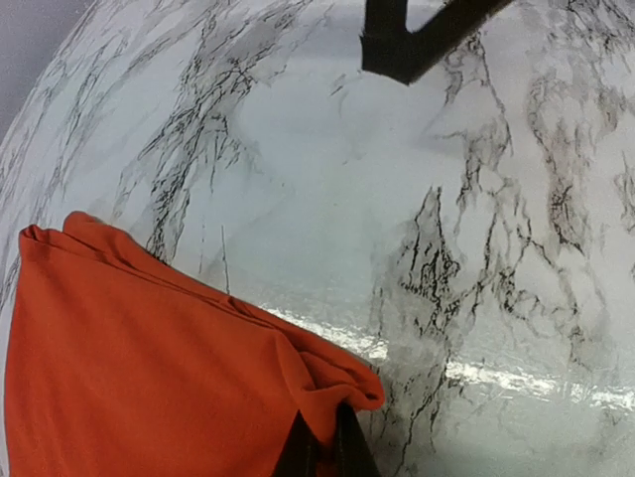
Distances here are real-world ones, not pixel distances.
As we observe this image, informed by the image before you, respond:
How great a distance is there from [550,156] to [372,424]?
11.9 cm

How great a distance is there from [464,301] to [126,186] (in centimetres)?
17.4

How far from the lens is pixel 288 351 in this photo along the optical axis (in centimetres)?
9.8

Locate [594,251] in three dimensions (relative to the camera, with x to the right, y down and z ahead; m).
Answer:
(0.098, 0.002, 0.094)

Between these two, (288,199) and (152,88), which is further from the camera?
(152,88)

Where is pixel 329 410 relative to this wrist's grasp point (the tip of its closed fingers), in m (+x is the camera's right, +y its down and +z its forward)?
(0.001, -0.007, -0.008)

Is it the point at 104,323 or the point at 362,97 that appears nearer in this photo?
the point at 104,323

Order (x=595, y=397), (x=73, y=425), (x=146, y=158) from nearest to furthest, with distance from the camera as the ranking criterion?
(x=595, y=397) → (x=73, y=425) → (x=146, y=158)

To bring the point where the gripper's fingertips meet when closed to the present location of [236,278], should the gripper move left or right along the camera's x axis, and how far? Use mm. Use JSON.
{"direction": "left", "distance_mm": 35}

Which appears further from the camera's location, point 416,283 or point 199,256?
point 199,256

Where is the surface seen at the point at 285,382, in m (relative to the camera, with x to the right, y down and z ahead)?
(-0.012, 0.041, 0.094)

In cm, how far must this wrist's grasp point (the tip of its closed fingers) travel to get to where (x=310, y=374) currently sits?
1.6

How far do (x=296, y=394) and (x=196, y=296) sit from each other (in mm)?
57

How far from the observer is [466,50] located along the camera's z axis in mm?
130

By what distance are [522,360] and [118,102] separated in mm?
271

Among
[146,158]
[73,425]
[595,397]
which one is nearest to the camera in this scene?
[595,397]

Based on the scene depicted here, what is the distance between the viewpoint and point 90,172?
0.178 metres

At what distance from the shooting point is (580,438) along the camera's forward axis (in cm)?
7.8

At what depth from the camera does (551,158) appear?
10.7 centimetres

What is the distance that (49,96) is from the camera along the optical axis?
0.822 ft

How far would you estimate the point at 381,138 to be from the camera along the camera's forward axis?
128 millimetres

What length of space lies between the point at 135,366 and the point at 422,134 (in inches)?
5.59

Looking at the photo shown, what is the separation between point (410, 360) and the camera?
0.337 feet

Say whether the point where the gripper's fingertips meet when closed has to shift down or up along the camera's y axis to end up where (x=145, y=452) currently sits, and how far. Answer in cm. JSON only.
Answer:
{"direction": "down", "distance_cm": 2.3}

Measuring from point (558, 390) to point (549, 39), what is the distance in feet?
0.526

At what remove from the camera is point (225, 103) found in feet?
0.516

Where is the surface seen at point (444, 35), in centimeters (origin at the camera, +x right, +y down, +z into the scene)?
(3.5, -6.0, 7.8)
